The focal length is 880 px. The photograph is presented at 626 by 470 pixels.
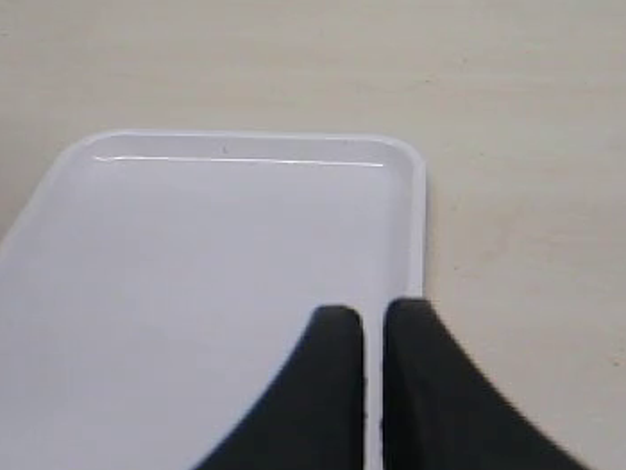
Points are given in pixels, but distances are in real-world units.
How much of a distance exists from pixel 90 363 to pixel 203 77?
0.820 feet

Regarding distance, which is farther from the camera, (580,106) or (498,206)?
(580,106)

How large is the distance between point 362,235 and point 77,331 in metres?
0.14

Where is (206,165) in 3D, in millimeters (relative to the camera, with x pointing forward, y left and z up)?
(477, 58, 38)

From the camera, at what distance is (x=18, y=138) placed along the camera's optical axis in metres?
0.51

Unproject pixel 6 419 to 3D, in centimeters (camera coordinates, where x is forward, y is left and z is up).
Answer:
(34.7, 11.6, -6.9)

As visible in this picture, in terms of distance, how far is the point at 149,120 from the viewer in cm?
52.3

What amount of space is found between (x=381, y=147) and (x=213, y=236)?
0.10 meters

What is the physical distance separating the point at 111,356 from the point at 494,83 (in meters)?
0.29

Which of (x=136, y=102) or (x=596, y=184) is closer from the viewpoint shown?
(x=596, y=184)

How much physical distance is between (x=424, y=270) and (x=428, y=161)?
0.09 meters

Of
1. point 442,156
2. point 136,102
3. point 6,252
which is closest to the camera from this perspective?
point 6,252

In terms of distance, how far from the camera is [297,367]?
9.7 centimetres

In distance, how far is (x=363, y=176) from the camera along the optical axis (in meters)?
0.46

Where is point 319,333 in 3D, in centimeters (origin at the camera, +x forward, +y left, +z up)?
(10.5, -0.1, -1.2)

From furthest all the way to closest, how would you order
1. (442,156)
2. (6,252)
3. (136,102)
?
(136,102), (442,156), (6,252)

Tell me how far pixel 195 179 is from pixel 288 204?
0.06 metres

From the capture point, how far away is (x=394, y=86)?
541 millimetres

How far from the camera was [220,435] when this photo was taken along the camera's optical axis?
1.103ft

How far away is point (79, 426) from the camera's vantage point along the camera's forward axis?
343mm

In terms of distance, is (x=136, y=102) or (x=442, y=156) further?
(x=136, y=102)

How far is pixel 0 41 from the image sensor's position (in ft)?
2.04

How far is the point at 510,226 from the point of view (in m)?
0.42
